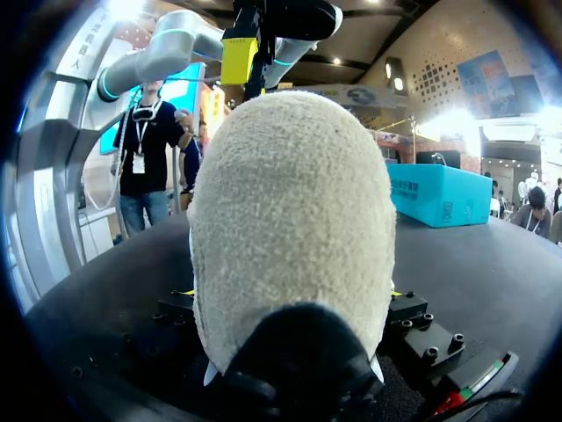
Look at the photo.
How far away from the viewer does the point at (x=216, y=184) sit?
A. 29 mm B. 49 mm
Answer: B
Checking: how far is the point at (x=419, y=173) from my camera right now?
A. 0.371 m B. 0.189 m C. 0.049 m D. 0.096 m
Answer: A
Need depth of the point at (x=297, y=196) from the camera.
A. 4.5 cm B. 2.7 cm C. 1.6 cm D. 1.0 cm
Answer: A
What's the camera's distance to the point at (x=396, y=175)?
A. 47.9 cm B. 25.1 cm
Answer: A
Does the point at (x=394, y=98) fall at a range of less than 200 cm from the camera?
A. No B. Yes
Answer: A
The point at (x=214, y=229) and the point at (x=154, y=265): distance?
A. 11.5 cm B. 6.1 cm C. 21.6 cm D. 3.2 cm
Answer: C
